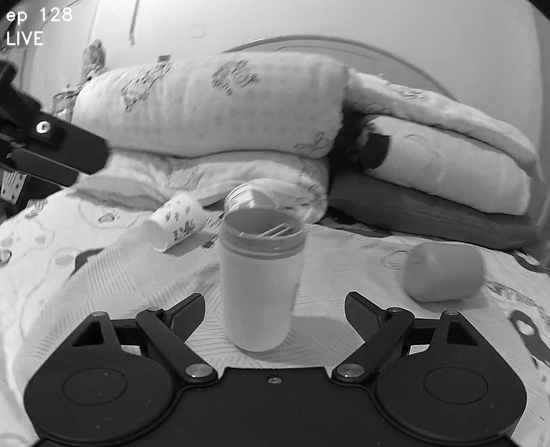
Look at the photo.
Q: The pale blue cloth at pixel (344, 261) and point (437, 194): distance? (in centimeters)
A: ~32.4 centimetres
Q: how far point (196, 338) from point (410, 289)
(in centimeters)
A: ~25.3 centimetres
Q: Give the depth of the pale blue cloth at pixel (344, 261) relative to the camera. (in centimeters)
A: ~36.3 centimetres
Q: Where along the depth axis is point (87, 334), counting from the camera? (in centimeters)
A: ~6.9 centimetres
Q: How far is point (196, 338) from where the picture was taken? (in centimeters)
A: ~21.4 centimetres
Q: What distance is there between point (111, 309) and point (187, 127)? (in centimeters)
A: ~33.7 centimetres
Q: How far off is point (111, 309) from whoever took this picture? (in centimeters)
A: ~22.6 centimetres
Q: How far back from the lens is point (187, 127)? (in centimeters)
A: ~41.6 centimetres
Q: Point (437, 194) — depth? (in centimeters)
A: ~48.8 centimetres
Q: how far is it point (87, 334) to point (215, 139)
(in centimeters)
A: ~42.1 centimetres
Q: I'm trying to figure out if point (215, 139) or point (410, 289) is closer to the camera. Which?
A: Point (410, 289)
